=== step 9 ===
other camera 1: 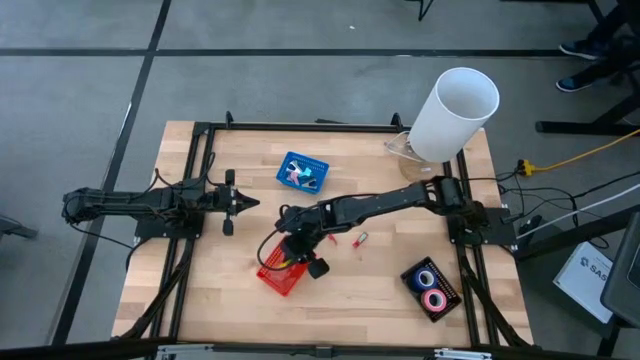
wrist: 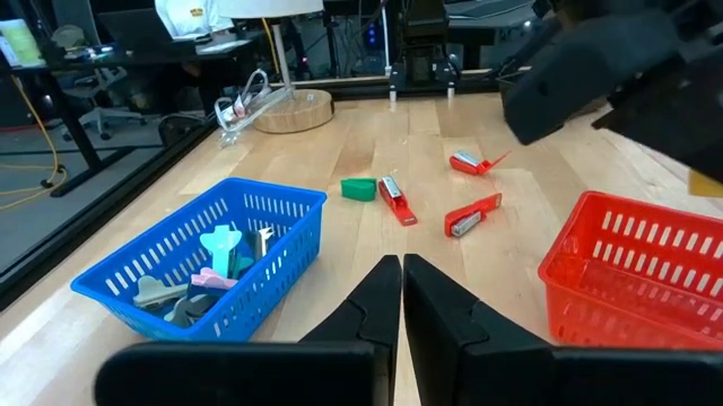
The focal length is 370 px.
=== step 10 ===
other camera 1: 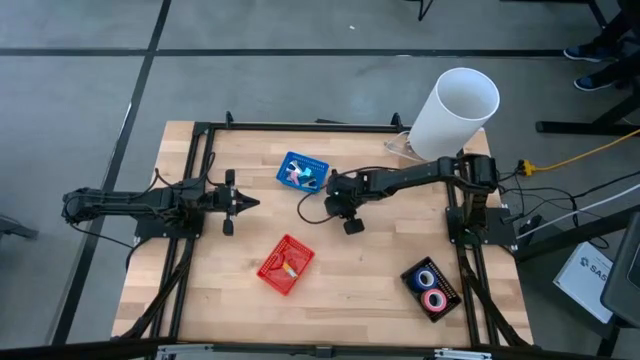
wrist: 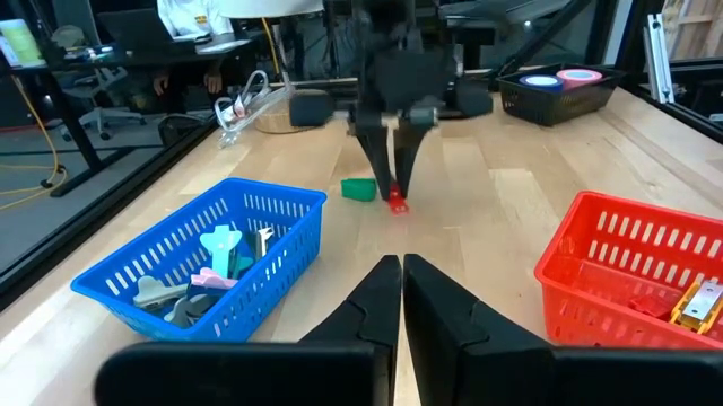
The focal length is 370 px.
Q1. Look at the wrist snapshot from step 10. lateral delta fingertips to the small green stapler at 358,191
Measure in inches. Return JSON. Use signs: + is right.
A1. {"right_in": -0.7}

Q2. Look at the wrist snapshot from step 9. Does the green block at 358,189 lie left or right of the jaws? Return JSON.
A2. {"answer": "left"}

